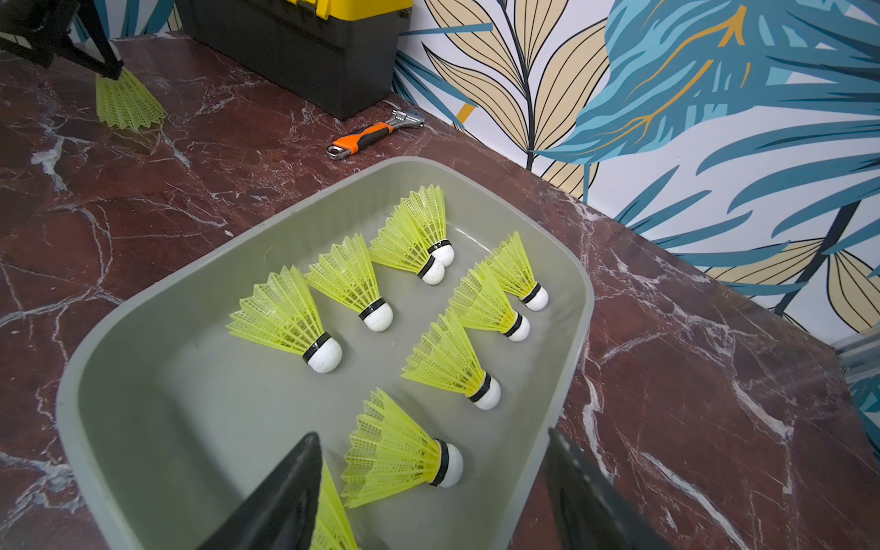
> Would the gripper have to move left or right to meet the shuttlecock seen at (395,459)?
In the photo, the shuttlecock seen at (395,459) is found to the left of the gripper.
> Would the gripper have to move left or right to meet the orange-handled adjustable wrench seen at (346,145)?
In the photo, the orange-handled adjustable wrench seen at (346,145) is found to the left of the gripper.
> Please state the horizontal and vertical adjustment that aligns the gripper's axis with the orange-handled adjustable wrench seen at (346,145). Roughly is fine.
The alignment correction needed for the orange-handled adjustable wrench seen at (346,145) in the gripper's frame is 0.12 m to the left and 0.04 m up.
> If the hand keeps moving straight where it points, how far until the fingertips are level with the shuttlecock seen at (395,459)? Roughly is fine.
Looking down the gripper's axis, the fingertips are behind the shuttlecock seen at (395,459) by 0.06 m.
